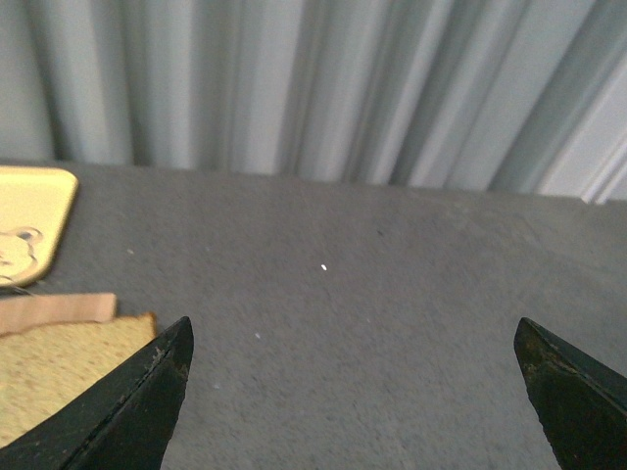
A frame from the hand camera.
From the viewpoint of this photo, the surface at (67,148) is 0.612 m away.
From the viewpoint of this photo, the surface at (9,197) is 0.495 m away.
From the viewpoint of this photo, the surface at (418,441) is 0.355 m away.
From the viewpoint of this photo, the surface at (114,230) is 0.494 m away.
